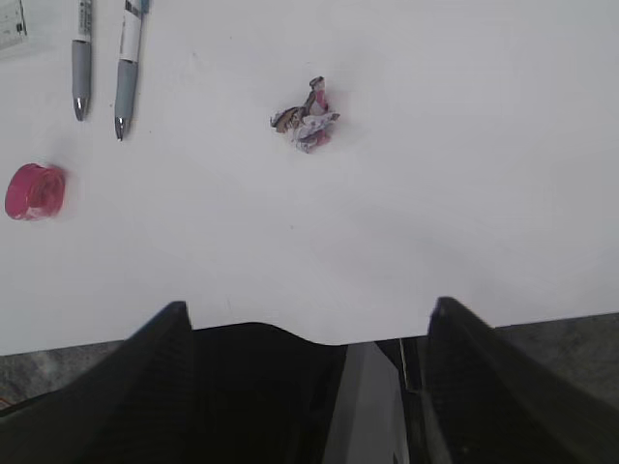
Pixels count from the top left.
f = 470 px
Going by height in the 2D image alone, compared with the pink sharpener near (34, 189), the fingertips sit lower.
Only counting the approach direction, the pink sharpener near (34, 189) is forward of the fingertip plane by 217 millimeters.
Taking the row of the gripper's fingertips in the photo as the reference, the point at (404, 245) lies above it.
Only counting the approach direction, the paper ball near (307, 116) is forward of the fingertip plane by 173 millimeters.
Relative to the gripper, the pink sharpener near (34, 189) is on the left.
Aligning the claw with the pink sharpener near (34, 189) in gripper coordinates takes 187 millimeters left and 50 millimeters down.
